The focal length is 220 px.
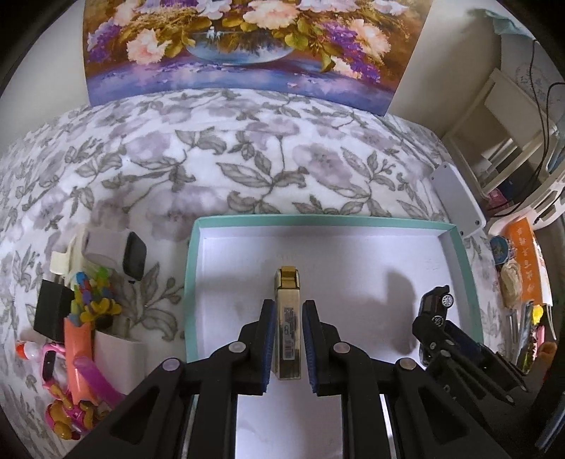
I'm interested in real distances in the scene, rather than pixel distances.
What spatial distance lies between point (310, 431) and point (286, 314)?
10.4 centimetres

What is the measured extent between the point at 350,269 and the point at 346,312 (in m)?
0.04

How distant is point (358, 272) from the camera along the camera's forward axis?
188 mm

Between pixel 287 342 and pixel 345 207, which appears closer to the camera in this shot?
pixel 287 342

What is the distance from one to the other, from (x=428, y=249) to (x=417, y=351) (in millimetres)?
119

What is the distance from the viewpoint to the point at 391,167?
0.26 m

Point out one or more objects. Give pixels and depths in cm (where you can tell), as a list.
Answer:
- grey floral cloth (247, 159): 21.7 cm
- gold lighter (288, 325): 13.9 cm
- teal-rimmed tray (459, 254): 20.6 cm
- flower painting (247, 46)
- car (436, 305): 14.0 cm

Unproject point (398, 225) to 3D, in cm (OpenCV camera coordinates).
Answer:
(11.2, -2.3, 19.6)

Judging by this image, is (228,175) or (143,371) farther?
(228,175)

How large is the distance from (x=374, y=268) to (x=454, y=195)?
0.20 meters

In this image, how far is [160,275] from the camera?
15.5cm

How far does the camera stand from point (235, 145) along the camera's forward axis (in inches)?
8.71

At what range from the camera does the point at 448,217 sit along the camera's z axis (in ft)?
0.85

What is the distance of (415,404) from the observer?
1.71 inches

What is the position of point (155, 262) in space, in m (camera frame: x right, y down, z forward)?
(-0.109, 0.012, 0.158)

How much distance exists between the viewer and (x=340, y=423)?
0.433ft

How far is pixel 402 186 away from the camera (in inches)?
10.04

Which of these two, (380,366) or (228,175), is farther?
(228,175)
